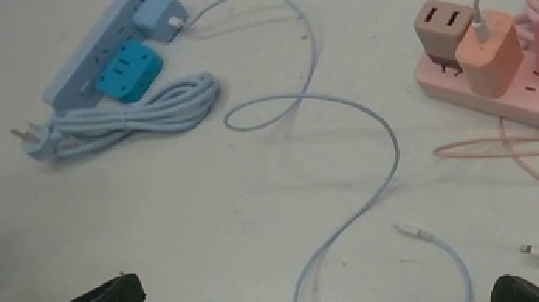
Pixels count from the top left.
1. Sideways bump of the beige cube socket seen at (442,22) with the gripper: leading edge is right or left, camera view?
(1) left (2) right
(2) right
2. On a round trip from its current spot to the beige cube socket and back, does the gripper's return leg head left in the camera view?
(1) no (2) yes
(2) yes
